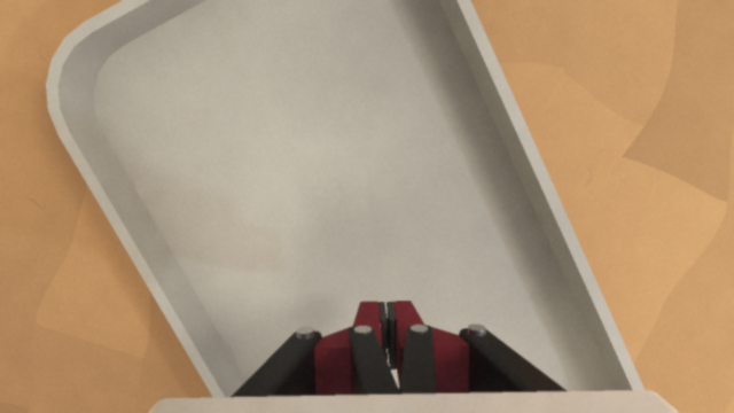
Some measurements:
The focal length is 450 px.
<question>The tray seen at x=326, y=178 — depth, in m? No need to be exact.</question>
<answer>0.18 metres</answer>
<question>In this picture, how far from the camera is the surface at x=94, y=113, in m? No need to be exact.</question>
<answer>0.18 metres</answer>
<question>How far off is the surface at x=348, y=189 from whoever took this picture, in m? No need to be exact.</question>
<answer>0.18 metres</answer>
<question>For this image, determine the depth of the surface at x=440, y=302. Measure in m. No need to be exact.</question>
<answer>0.19 metres</answer>
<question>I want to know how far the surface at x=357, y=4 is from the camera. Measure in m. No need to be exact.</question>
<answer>0.17 metres</answer>
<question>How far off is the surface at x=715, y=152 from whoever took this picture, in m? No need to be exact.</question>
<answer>0.18 metres</answer>
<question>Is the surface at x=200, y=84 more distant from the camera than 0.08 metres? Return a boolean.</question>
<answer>true</answer>
